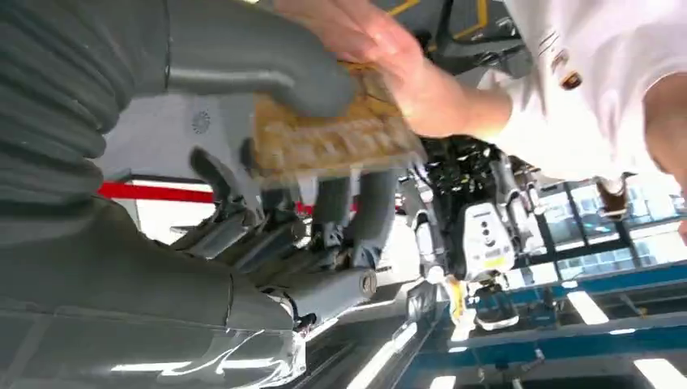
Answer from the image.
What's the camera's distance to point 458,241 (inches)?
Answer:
73.3 in
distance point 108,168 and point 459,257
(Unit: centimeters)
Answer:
271.5 cm
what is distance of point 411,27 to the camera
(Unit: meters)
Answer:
2.062 m
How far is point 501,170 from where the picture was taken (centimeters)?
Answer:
203.0 cm
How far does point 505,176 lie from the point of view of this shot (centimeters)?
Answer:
202.4 cm
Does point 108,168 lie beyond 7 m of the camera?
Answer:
Nope
